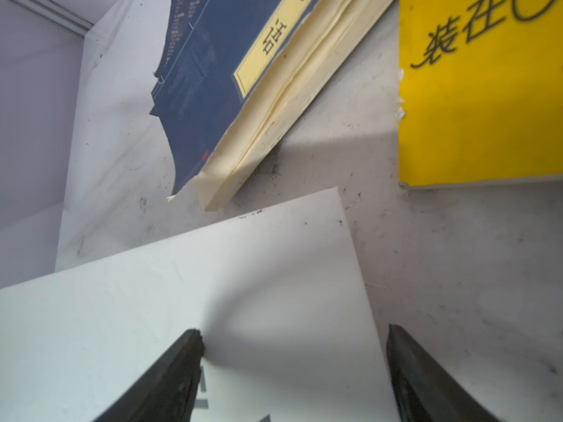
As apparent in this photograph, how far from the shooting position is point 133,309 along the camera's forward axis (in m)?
0.117

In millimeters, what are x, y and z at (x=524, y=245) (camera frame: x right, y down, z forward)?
(95, 13, 89)

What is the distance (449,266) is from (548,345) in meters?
0.038

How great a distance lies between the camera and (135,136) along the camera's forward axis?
0.328 meters

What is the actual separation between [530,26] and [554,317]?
0.316 ft

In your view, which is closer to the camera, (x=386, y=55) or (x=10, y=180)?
(x=386, y=55)

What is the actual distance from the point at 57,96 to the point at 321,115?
696 mm

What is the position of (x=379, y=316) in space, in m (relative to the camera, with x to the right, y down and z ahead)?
(0.050, 0.051, 0.121)

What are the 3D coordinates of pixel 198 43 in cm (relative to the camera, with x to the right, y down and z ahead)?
(-6.5, -12.4, 18.6)

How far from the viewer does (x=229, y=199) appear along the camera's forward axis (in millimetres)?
182

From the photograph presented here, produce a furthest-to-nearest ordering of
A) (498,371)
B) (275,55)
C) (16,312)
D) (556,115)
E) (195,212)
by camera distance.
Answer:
(195,212), (16,312), (275,55), (498,371), (556,115)

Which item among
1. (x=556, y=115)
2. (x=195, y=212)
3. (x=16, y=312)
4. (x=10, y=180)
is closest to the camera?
(x=556, y=115)

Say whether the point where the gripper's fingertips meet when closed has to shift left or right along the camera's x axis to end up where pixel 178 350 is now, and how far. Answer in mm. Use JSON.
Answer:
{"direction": "left", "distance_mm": 38}

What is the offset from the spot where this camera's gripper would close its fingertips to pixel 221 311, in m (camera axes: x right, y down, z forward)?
(-0.027, -0.009, 0.004)

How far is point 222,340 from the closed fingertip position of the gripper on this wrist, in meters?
0.026

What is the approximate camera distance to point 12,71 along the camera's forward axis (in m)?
0.503

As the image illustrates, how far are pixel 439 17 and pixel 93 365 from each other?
22.1 centimetres

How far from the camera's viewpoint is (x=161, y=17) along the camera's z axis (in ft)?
0.996

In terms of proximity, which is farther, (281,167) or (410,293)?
(281,167)

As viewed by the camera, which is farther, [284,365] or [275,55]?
[275,55]

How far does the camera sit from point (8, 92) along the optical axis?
503mm

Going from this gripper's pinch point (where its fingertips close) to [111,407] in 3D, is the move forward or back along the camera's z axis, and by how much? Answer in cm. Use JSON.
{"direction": "back", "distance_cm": 3.2}

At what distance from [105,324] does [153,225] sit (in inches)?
6.69

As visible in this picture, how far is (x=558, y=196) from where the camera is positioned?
8.4cm

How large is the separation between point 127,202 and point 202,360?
0.968 ft

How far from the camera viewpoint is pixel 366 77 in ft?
0.436

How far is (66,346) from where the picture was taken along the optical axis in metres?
0.131
